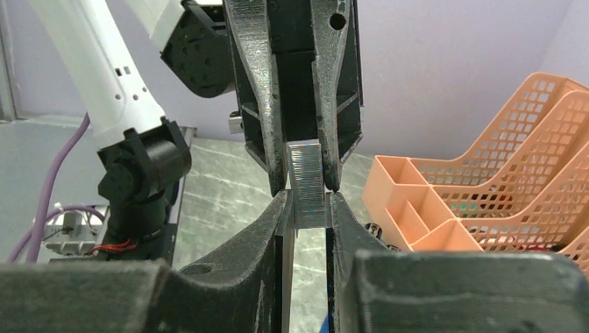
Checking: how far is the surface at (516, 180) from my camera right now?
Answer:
63 cm
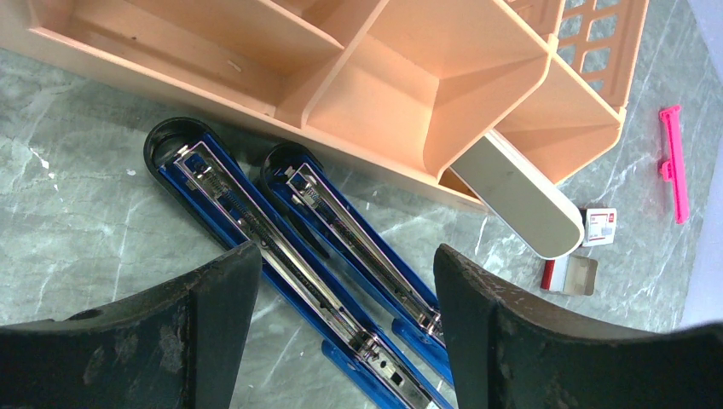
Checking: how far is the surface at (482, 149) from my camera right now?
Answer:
20 cm
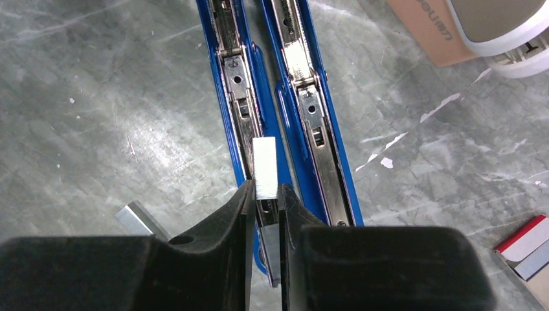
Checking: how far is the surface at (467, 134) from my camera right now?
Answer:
18 cm
